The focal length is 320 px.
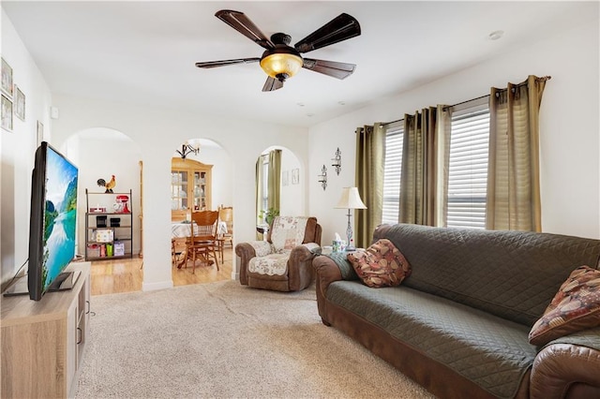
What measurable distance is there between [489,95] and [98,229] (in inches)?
274

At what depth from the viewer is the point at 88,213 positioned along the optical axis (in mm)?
6395

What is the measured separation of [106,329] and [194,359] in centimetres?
114

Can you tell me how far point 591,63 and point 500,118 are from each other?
652 mm

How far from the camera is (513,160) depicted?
261cm

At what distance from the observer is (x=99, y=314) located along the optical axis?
3.35 m

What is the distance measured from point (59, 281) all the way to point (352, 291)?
210cm

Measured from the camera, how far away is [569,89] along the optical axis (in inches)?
93.8

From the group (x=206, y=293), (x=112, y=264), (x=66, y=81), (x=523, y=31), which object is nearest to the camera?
(x=523, y=31)

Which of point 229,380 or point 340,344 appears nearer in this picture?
point 229,380

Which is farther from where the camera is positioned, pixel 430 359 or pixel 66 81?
pixel 66 81

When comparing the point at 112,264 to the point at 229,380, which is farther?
the point at 112,264

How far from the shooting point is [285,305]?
3.61 meters

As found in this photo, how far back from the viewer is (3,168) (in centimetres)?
206

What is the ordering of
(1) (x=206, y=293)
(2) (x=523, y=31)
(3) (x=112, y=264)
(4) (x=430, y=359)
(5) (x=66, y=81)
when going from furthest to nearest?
1. (3) (x=112, y=264)
2. (1) (x=206, y=293)
3. (5) (x=66, y=81)
4. (2) (x=523, y=31)
5. (4) (x=430, y=359)

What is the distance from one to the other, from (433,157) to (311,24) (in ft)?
5.91

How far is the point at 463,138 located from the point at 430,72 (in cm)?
73

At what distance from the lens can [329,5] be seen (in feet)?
6.86

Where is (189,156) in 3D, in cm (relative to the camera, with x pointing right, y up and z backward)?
(-264, 102, -766)

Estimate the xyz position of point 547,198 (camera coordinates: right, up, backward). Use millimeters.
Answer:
(1935, 11, -2494)

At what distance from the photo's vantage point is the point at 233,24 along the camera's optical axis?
1882mm

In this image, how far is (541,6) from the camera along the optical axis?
209 cm

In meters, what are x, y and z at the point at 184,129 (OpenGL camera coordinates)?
(-1.64, 0.99, -4.53)
